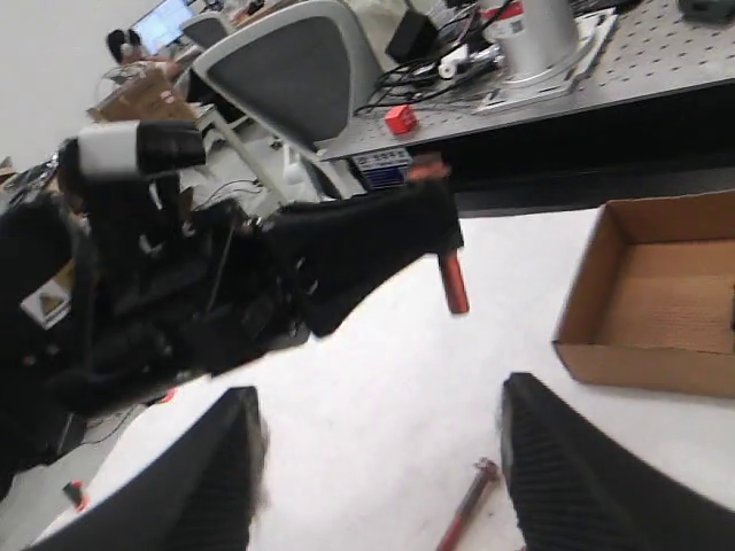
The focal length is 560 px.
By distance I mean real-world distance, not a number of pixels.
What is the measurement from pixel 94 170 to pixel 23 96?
3.45m

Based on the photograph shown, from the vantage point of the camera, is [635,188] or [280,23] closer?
[635,188]

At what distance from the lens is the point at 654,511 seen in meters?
0.07

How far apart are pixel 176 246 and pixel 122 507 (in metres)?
0.19

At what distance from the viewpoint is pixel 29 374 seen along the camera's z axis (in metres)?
0.25

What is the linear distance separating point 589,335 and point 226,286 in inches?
12.64

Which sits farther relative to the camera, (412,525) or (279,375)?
(279,375)

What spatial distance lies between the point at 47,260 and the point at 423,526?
336mm

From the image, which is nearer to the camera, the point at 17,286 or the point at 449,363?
the point at 17,286

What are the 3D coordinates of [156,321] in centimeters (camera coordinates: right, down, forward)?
(-9.2, 3.0, 23.8)

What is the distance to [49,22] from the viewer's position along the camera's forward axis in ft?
10.21

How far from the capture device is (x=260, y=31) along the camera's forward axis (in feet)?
3.75

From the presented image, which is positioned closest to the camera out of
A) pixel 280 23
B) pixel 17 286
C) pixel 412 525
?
pixel 17 286

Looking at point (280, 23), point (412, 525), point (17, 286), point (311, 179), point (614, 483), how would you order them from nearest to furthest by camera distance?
point (614, 483)
point (17, 286)
point (412, 525)
point (280, 23)
point (311, 179)

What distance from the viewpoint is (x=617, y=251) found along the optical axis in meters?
0.49

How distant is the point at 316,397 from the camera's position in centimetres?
61.6

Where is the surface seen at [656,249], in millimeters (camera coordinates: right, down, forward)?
(245, -1, 492)

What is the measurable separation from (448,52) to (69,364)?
70.2 cm

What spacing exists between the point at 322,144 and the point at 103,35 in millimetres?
2545

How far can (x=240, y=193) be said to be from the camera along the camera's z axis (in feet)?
8.48

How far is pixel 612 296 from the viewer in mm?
481

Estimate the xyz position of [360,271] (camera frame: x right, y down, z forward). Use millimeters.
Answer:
(-7, 9, 253)

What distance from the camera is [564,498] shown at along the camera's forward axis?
0.256 feet
